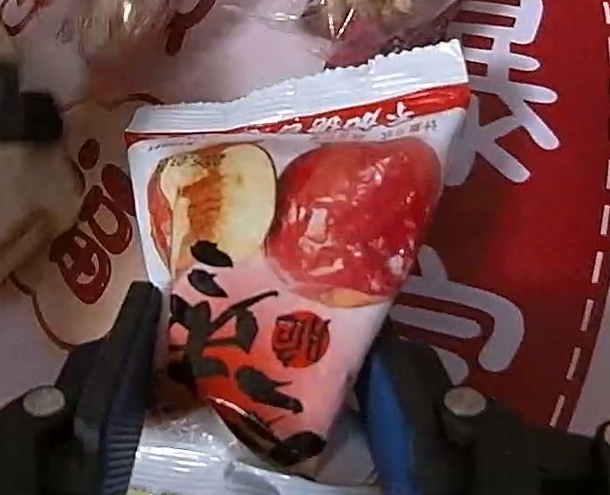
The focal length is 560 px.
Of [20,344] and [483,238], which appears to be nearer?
[483,238]

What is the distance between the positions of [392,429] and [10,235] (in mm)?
140

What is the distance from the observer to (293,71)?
0.165 metres

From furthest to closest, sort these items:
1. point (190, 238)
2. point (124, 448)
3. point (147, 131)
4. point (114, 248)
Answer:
point (114, 248) → point (147, 131) → point (190, 238) → point (124, 448)

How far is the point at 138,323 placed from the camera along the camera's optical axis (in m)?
0.099

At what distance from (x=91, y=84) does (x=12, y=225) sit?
0.060 meters

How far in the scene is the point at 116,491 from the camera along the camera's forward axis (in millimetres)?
76

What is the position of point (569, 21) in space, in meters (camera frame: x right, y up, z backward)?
(0.084, 0.066, -0.145)

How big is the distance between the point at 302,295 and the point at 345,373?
16 mm

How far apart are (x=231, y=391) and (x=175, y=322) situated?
0.057 feet

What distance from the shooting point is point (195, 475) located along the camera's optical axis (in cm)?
11.1

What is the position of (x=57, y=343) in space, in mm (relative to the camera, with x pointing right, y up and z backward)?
(-82, -35, -171)

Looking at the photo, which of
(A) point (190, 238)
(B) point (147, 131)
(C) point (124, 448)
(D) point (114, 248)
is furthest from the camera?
(D) point (114, 248)

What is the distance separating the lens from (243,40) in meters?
0.171

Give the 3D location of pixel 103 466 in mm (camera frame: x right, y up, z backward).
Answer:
(-28, -33, -72)

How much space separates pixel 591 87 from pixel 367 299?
10.1cm

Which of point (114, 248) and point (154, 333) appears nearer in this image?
point (154, 333)

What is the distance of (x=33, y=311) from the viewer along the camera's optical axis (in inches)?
6.90

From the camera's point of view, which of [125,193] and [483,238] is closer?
[483,238]

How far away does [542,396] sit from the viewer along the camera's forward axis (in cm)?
13.4

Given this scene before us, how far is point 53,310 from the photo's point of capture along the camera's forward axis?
0.568 feet

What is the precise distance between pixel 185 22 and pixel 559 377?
0.165 metres

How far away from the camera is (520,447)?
0.073 metres
